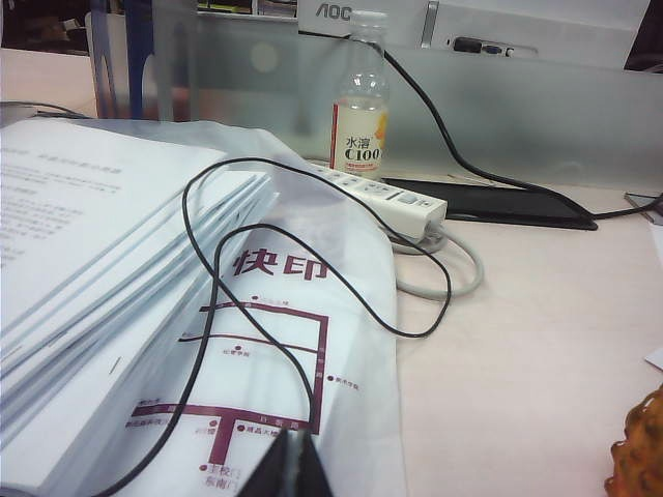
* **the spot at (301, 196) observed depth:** 0.451 m
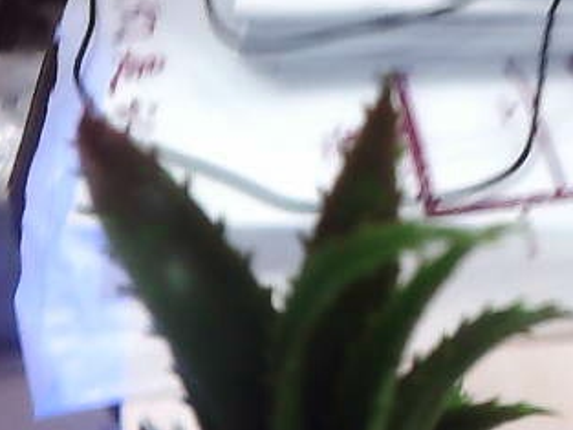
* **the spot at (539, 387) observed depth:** 0.303 m
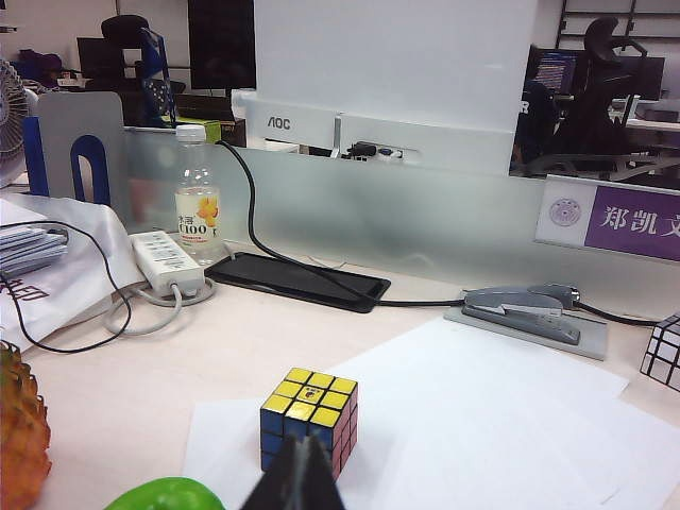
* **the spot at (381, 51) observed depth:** 0.808 m
